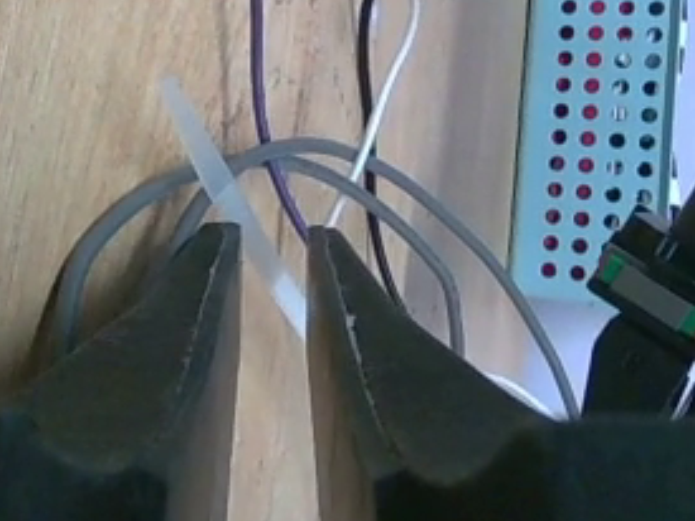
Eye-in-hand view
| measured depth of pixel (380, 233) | 26.2 centimeters |
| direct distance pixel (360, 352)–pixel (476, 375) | 1.1 centimeters |
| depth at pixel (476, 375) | 9.3 centimeters |
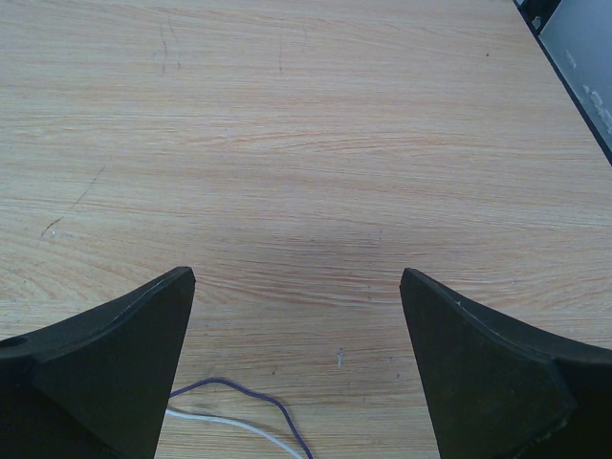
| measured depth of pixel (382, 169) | 27.8 centimeters |
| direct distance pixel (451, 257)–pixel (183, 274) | 17.5 centimeters |
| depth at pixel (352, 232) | 24.6 centimeters |
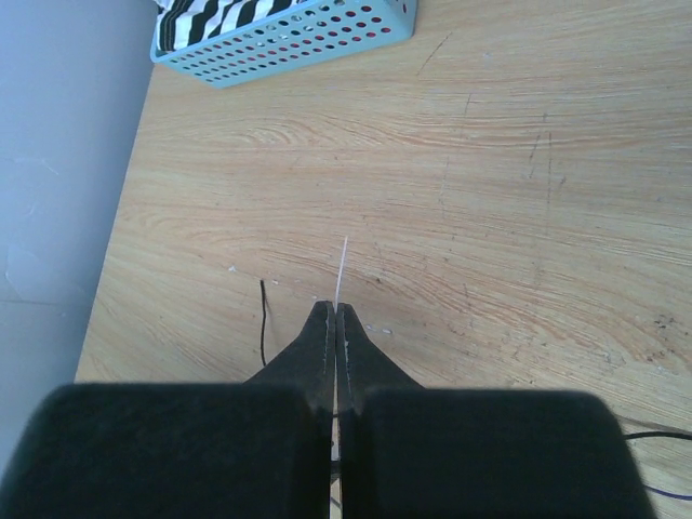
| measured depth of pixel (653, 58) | 25.8 centimeters |
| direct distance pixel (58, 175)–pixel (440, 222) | 57.5 centimeters |
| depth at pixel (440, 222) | 32.4 centimeters |
